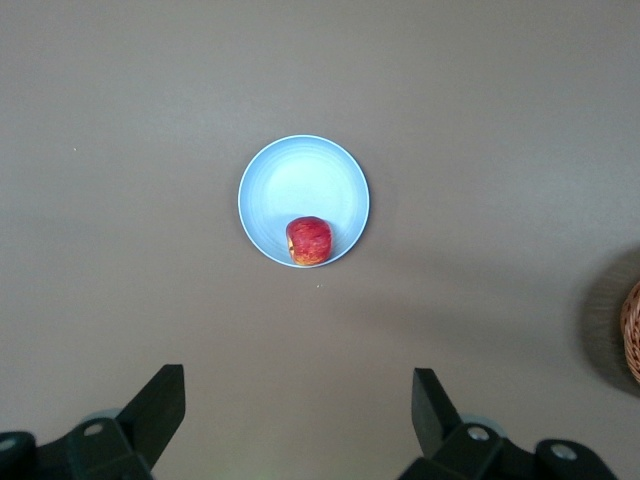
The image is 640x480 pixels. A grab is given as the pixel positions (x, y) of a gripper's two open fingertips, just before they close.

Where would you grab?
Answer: [[286, 219], [332, 259]]

